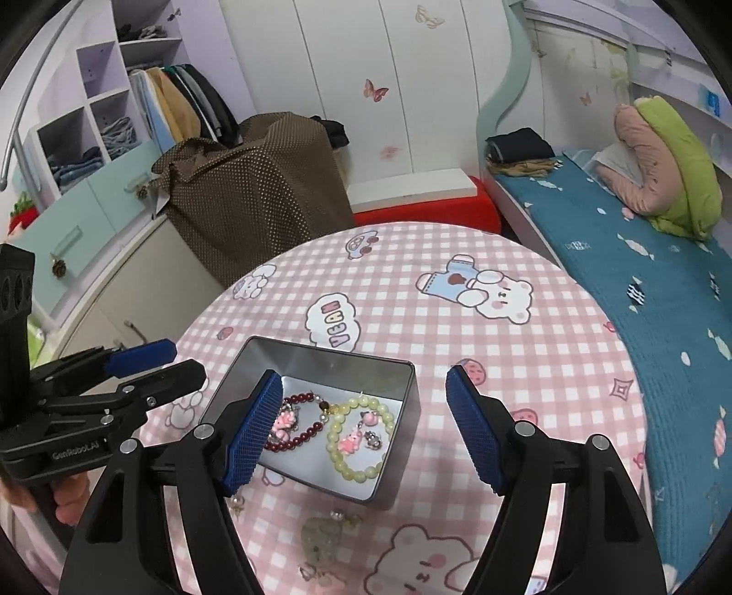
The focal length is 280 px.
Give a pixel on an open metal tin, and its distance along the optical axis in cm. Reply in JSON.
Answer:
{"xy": [256, 366], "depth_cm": 24.0}

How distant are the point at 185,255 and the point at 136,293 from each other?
0.277m

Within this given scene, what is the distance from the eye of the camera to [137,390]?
0.335ft

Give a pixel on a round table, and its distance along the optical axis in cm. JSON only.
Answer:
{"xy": [525, 366], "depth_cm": 22.0}

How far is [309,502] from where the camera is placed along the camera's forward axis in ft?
0.596

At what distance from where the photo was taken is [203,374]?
14.0 centimetres

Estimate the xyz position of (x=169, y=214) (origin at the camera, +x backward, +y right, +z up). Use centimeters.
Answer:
(-81.2, -69.0, 32.2)

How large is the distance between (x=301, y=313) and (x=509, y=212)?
3.678ft

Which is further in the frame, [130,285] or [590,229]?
[590,229]

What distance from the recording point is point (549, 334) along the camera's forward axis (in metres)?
0.233

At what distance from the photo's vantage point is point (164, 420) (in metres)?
0.264

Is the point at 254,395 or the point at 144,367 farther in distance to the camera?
the point at 144,367

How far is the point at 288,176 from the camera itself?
774 millimetres

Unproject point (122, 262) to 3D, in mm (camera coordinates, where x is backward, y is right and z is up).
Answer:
(-622, -719, 128)

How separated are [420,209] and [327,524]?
1251 millimetres

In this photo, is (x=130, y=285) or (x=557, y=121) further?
(x=557, y=121)

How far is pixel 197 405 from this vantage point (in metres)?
0.273

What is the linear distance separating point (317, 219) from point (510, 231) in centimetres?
92.8

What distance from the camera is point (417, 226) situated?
1.372 feet
